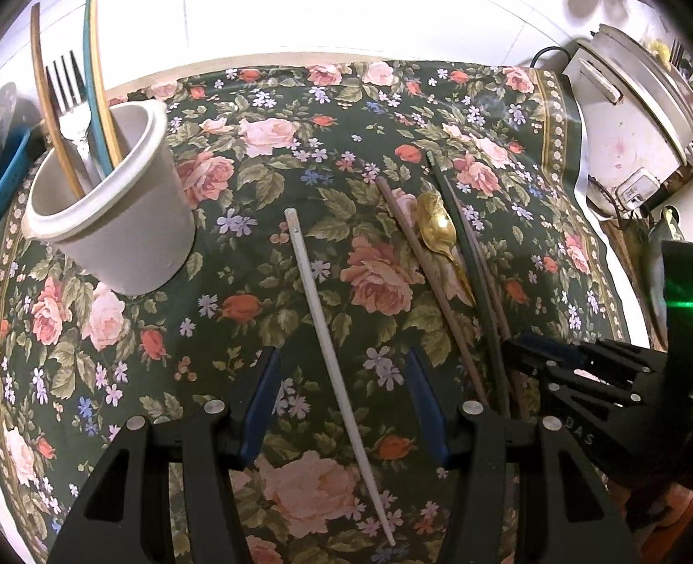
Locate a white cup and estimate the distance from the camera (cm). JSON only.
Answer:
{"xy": [115, 225], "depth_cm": 9.2}

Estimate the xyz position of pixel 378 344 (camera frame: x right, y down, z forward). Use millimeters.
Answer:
(19, 38, 170)

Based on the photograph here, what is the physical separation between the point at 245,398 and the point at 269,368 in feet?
0.059

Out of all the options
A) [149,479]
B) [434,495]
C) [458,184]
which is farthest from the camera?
[458,184]

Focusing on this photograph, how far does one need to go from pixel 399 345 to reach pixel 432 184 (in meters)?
0.144

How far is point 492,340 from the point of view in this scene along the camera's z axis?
7.13 inches

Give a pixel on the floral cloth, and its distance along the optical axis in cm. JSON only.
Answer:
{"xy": [298, 124], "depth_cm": 23.1}

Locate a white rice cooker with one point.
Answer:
[632,119]

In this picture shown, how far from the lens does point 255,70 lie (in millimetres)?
241

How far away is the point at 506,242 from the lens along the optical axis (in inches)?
8.48

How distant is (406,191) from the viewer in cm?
22.5

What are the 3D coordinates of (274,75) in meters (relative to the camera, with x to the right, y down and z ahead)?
(-0.082, -0.237, 0.253)

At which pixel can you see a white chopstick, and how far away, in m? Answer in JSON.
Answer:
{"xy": [319, 307], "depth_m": 0.168}

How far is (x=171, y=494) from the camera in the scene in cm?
10.6

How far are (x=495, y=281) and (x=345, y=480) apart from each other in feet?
0.584

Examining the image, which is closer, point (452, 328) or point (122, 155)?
point (122, 155)

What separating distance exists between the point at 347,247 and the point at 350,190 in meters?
0.053

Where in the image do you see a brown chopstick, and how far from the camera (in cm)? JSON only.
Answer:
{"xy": [417, 248], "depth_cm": 19.6}

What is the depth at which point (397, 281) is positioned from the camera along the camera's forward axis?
0.189m

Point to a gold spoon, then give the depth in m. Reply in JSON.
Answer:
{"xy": [438, 225], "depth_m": 0.196}

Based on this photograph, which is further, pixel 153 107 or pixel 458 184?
pixel 458 184

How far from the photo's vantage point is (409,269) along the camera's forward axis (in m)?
0.195

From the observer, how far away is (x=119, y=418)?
11.6 centimetres
